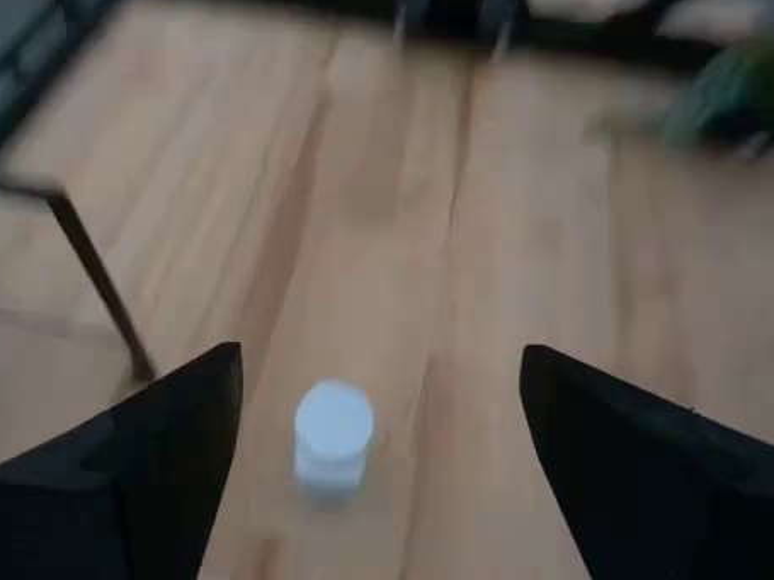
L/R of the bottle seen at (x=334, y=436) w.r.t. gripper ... left
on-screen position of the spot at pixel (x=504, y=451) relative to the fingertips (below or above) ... below
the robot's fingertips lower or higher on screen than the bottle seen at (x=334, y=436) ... higher
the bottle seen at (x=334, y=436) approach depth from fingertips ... 5.3 in
